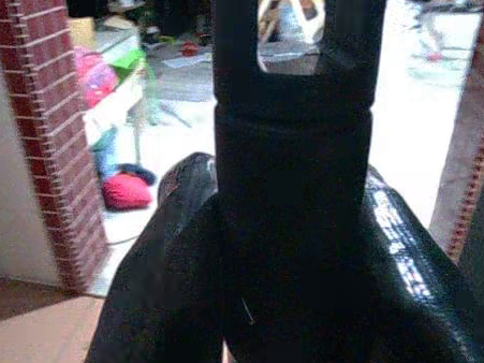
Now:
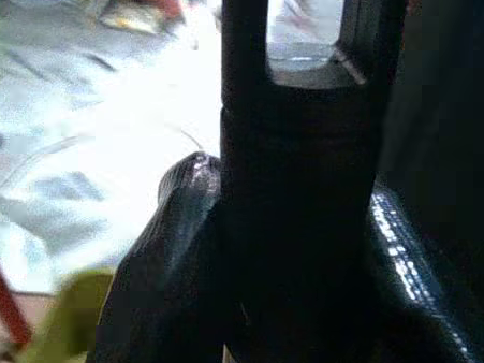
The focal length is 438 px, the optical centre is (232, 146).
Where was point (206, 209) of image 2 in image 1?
on the gripper
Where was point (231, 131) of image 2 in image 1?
on the gripper
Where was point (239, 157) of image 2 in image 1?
on the gripper
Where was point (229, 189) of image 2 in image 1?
on the gripper
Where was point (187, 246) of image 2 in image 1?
on the gripper
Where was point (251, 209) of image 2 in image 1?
on the gripper
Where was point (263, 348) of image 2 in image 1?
on the gripper
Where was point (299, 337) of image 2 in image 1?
on the gripper
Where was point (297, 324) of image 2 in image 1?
on the gripper
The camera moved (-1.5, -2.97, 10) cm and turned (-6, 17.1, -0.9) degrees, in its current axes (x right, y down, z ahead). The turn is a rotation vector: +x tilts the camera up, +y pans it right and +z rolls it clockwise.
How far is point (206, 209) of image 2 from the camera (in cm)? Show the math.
Match in image 1: it moves with the camera, so can't triangulate
Depth by eye ~ 6.8 cm
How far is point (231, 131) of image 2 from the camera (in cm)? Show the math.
Match in image 1: it moves with the camera, so can't triangulate
Depth by eye ~ 6.1 cm
